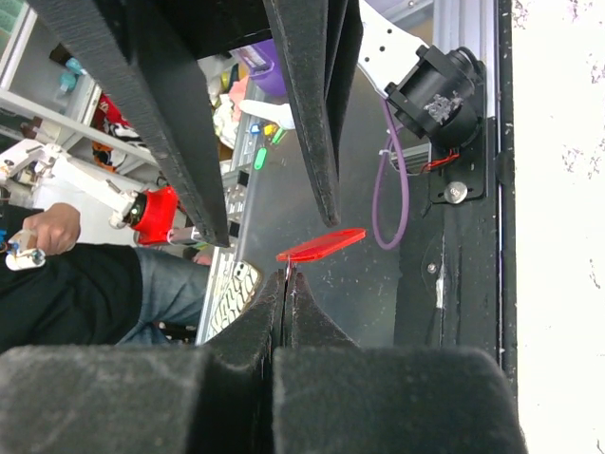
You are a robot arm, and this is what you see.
i need the depth for the point at [457, 85] Roughly 15.2 in from the viewpoint.
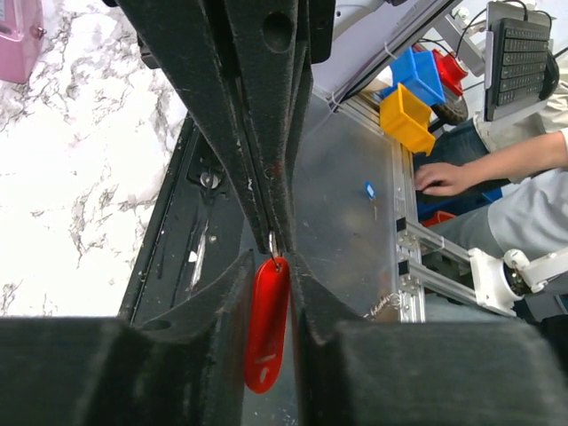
i need the depth for the point at [271, 236] Roughly 5.1 in from the viewpoint.
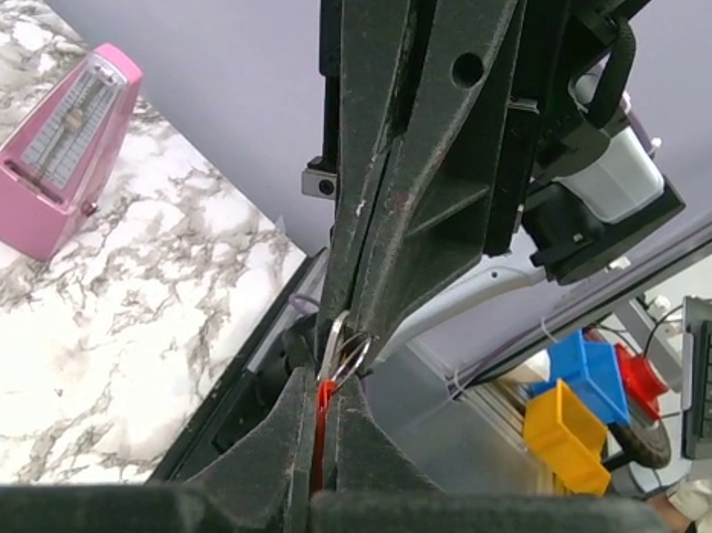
i need the depth for the point at [553, 38] Roughly 7.3 in from the viewpoint.
